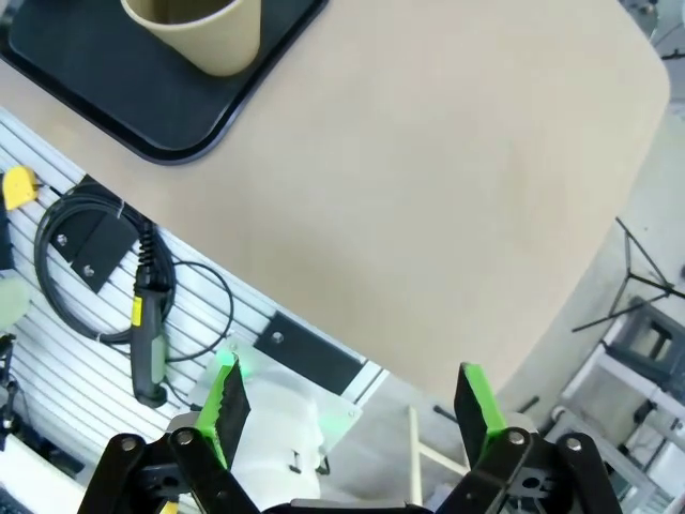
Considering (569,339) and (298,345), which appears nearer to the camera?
(298,345)

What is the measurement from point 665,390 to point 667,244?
824 millimetres

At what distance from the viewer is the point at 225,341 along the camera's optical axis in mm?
521

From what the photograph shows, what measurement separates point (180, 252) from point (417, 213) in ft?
1.048

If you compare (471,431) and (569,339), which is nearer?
(471,431)

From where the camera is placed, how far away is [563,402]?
1662mm

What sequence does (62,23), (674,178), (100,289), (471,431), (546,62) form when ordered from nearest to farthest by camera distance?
(471,431) < (62,23) < (546,62) < (100,289) < (674,178)

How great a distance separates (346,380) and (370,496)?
1403mm

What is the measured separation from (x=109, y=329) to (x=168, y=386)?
127 millimetres

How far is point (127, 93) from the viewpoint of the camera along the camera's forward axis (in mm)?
302

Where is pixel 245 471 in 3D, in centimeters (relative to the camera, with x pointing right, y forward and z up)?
(-11.3, 37.2, -22.2)

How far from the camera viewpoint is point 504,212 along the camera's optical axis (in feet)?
1.298

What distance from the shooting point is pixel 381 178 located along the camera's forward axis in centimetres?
36.6

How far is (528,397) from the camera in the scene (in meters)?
1.619

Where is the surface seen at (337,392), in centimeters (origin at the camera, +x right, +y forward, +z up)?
(-1.8, 56.2, -18.8)

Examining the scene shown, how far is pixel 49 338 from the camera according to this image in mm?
482

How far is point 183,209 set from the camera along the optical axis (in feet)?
1.124

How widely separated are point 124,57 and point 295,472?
47.0cm

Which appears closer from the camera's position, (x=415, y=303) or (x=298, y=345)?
(x=415, y=303)

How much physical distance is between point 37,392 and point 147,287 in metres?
0.344

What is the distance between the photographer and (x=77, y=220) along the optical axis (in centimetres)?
43.9

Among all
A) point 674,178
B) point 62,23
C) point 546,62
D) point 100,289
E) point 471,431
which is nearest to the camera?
point 471,431

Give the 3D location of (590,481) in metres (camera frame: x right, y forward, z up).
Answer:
(0.057, 0.069, -0.051)
